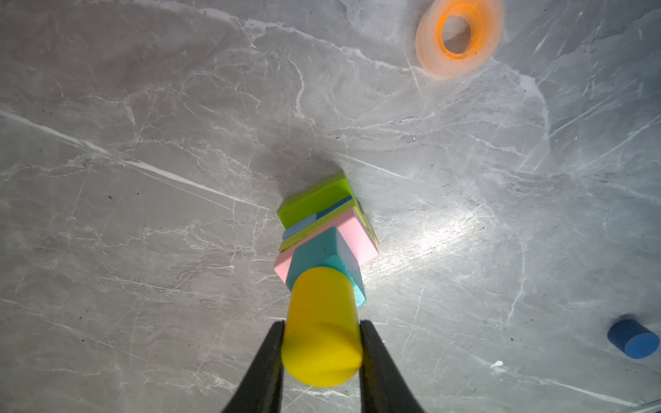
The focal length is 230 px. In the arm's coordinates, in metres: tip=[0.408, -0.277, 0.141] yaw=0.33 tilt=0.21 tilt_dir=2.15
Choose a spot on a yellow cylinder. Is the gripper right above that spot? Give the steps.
Yellow cylinder: at (322, 346)
Where the gripper would land: (320, 336)
Error right in the picture ≈ 0.002 m
Error up in the picture ≈ 0.008 m (measured parallel to the ground, though from here the point appears below the landing spot)
Picture right, in the arm's axes = (cos(yaw), sin(yaw)) = (cos(0.33), sin(0.33)) = (0.946, 0.324)
Picture up, in the arm's axes = (-sin(yaw), cos(yaw)) = (-0.324, 0.946)
Move = error right × picture right + error up × picture up = 0.002 × (0.946, 0.324) + 0.008 × (-0.324, 0.946) = (-0.001, 0.008) m
Goal = tip + move = (0.408, -0.277) + (-0.001, 0.008) = (0.407, -0.269) m
Length of the move = √((-0.001)² + 0.008²) = 0.008 m
Lined up (within 0.02 m)? 0.008 < 0.02, so yes
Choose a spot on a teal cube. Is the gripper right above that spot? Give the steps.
Teal cube: at (324, 251)
Where the gripper would land: (320, 336)
Error right in the picture ≈ 0.001 m
Error up in the picture ≈ 0.022 m
Picture right, in the arm's axes = (cos(yaw), sin(yaw)) = (cos(0.33), sin(0.33)) = (0.946, 0.324)
Picture up, in the arm's axes = (-sin(yaw), cos(yaw)) = (-0.324, 0.946)
Move = error right × picture right + error up × picture up = 0.001 × (0.946, 0.324) + 0.022 × (-0.324, 0.946) = (-0.006, 0.021) m
Goal = tip + move = (0.408, -0.277) + (-0.006, 0.021) = (0.402, -0.256) m
Length of the move = √((-0.006)² + 0.021²) = 0.022 m
Lined up (within 0.02 m)? 0.022 ≥ 0.02, so no
